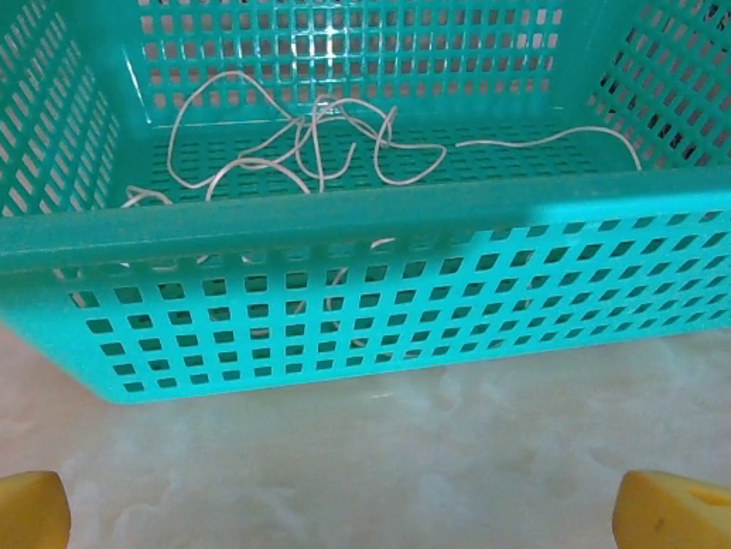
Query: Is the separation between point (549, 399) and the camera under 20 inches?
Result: yep
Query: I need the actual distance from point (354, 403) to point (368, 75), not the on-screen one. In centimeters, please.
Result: Estimated: 21.6 centimeters.
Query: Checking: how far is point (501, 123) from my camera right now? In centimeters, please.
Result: Somewhere near 36.0 centimeters.
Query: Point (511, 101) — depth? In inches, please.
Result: Roughly 14.4 inches.
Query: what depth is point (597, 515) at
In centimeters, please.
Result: 18.0 centimeters or so.
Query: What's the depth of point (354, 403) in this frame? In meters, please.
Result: Estimated at 0.204 meters.
